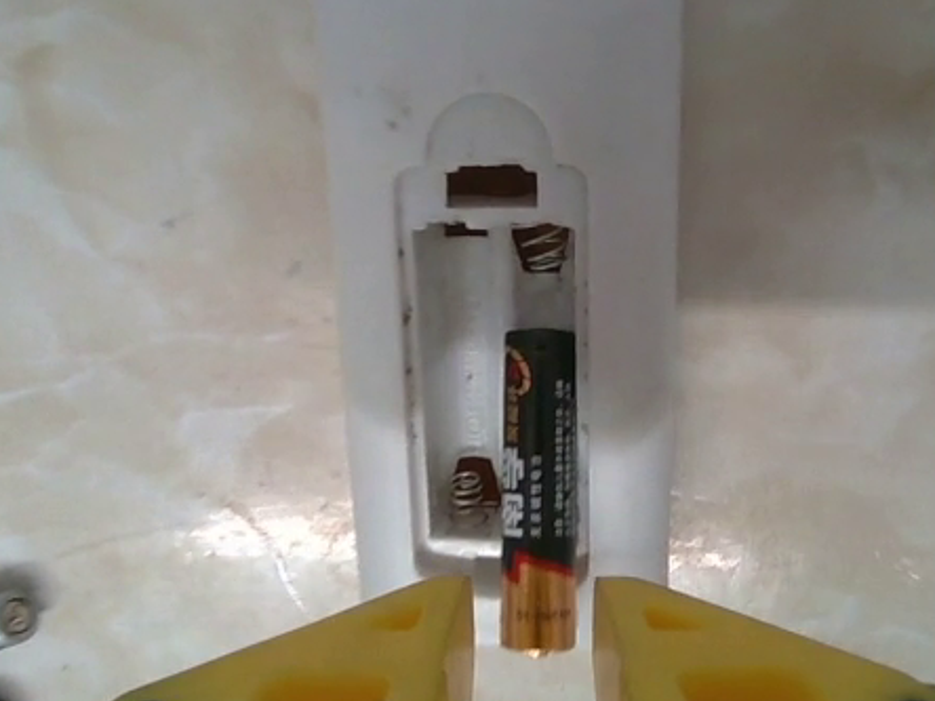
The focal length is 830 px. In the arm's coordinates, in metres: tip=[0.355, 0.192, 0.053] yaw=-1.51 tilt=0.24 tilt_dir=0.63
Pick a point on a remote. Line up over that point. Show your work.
Remote: pixel (487, 1)
Spot straight below the gripper: (553, 520)
Error right in the image ≈ -0.009 m
Error up in the image ≈ 0.069 m
Image right, in the arm's axes = (cos(yaw), sin(yaw)) = (cos(-1.51), sin(-1.51)) = (0.061, -0.998)
Image up, in the arm's axes = (-sin(yaw), cos(yaw)) = (0.998, 0.061)
Move = error right × image right + error up × image up = -0.009 × (0.061, -0.998) + 0.069 × (0.998, 0.061) = (0.068, 0.013) m
Target = tip + move = (0.355, 0.192) + (0.068, 0.013) = (0.423, 0.205) m
Length of the move = √(0.068² + 0.013²) = 0.069 m
Lined up already (within 0.02 m)? 0.069 ≥ 0.02, so no
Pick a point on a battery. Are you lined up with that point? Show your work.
Battery: pixel (540, 422)
Spot straight below the gripper: (553, 520)
Error right in the image ≈ -0.002 m
Error up in the image ≈ 0.014 m
Image right, in the arm's axes = (cos(yaw), sin(yaw)) = (cos(-1.51), sin(-1.51)) = (0.061, -0.998)
Image up, in the arm's axes = (-sin(yaw), cos(yaw)) = (0.998, 0.061)
Move = error right × image right + error up × image up = -0.002 × (0.061, -0.998) + 0.014 × (0.998, 0.061) = (0.014, 0.003) m
Target = tip + move = (0.355, 0.192) + (0.014, 0.003) = (0.369, 0.195) m
Length of the move = √(0.014² + 0.003²) = 0.014 m
Lined up (within 0.02 m)? 0.014 < 0.02, so yes
